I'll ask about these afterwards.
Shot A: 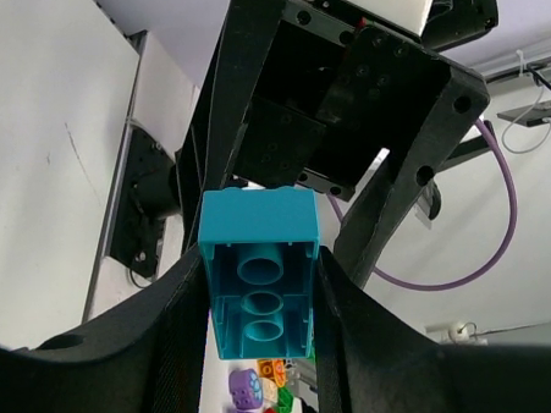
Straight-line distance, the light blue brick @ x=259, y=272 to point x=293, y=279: ten millimetres.
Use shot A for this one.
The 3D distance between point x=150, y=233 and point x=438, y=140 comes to four hundred eighty millimetres.
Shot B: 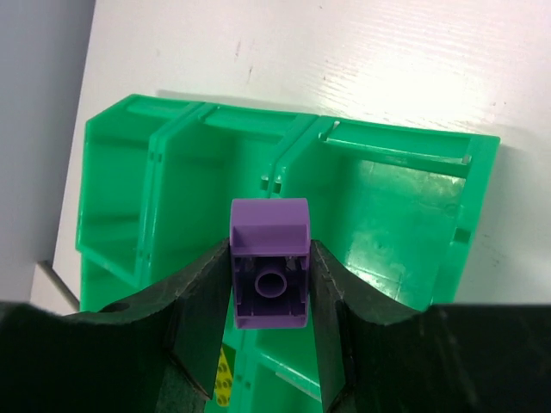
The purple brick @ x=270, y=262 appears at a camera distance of one hundred forty-four millimetres.
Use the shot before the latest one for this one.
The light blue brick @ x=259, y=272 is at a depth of one hundred thirty-three millimetres.
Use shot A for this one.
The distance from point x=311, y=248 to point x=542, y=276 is one thousand nine hundred fourteen millimetres.
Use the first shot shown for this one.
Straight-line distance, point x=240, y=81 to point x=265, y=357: one hundred three millimetres.
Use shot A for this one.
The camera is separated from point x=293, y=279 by one hundred thirty-six millimetres.
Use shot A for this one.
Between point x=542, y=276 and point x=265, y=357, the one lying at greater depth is point x=542, y=276.
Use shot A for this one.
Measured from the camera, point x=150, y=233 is six hundred seventeen millimetres away.
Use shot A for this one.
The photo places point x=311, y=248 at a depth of one hundred twenty-eight millimetres.
